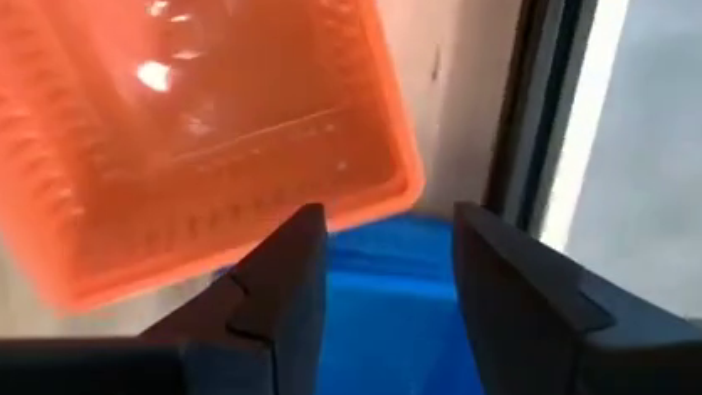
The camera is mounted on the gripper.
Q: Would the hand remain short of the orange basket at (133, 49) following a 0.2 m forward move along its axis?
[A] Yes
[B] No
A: B
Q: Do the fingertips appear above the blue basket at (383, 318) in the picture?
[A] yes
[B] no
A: A
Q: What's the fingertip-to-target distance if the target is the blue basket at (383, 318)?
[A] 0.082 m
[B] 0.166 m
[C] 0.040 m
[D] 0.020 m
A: B
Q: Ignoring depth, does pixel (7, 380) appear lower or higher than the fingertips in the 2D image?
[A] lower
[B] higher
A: A
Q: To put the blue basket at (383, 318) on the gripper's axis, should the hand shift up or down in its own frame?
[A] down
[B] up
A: A
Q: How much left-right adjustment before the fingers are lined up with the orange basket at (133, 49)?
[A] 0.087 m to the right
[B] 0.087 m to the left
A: B
